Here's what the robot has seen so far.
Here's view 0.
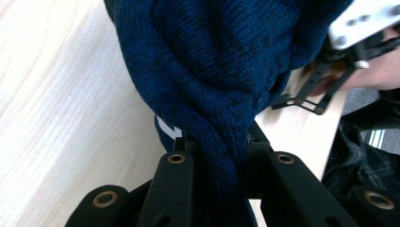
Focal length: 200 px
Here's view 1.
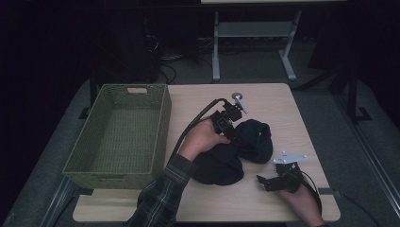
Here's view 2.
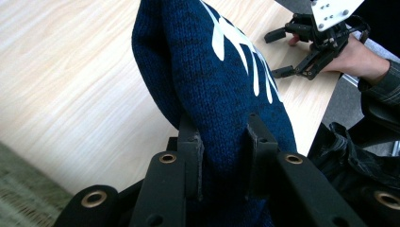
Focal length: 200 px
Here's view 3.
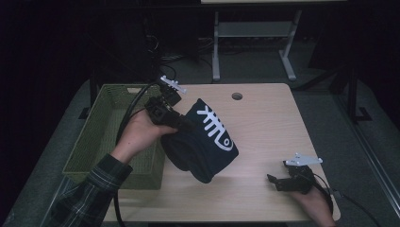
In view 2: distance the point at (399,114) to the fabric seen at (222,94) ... 49.4 cm
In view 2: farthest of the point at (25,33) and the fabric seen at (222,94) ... The point at (25,33)
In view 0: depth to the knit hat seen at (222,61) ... 7.5 cm
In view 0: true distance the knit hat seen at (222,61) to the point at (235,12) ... 1.7 cm
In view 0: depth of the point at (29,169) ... 18.8 cm
